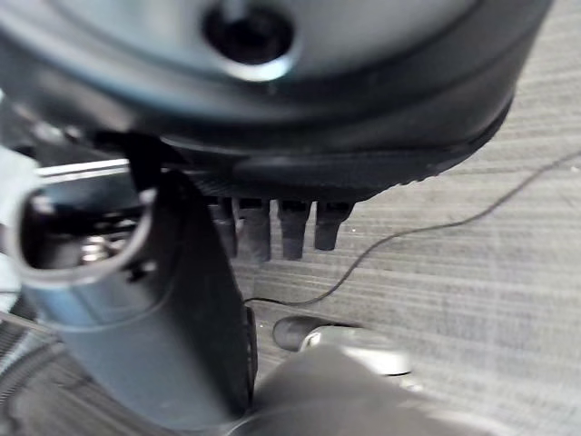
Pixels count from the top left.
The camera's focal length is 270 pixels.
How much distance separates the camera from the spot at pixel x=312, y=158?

6.3 cm from the camera.

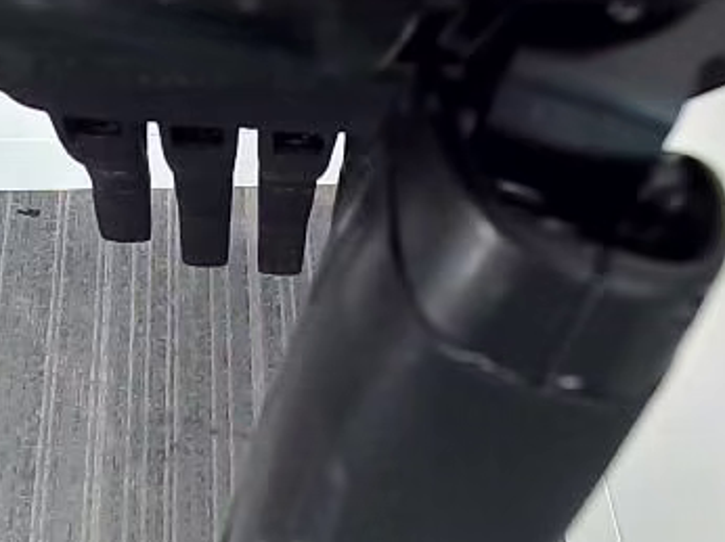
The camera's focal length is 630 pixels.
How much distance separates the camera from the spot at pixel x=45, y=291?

66.0 cm from the camera.

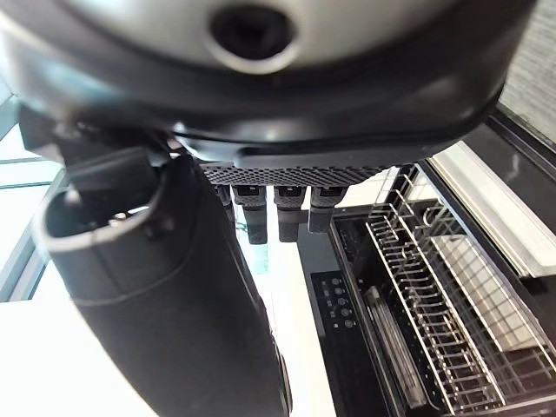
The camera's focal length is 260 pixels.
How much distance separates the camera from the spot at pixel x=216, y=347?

6.5 cm from the camera.

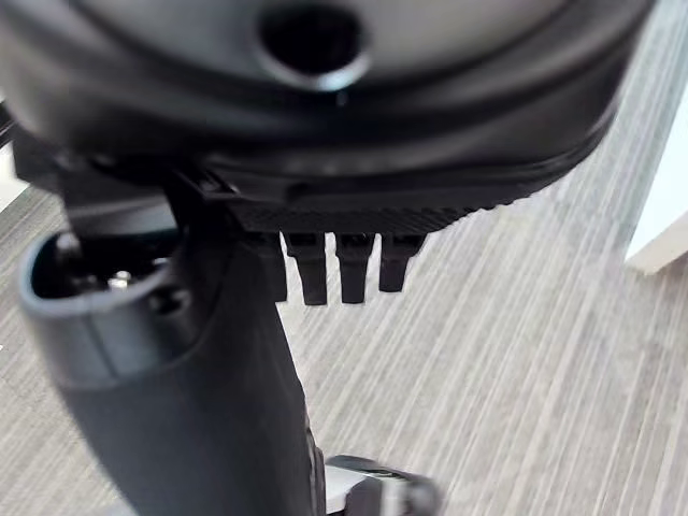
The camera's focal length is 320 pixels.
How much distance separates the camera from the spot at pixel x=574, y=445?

51.9 cm from the camera.

